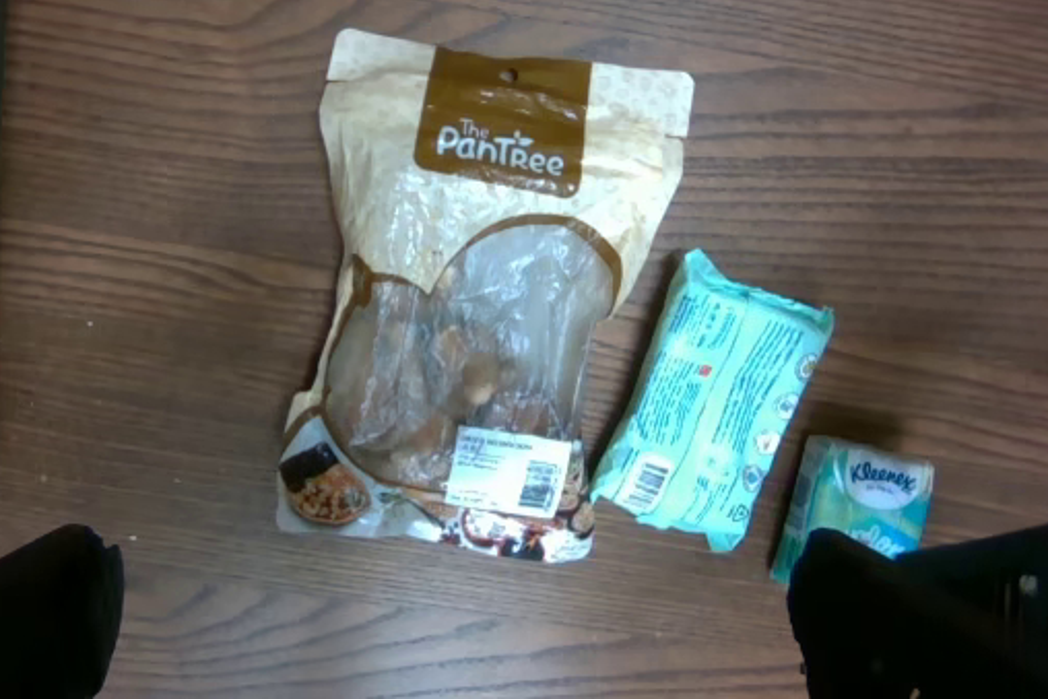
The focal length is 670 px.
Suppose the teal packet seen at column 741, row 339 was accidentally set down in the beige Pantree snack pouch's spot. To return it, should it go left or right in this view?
right
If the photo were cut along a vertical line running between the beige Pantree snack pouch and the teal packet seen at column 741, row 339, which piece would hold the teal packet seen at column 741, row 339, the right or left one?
right
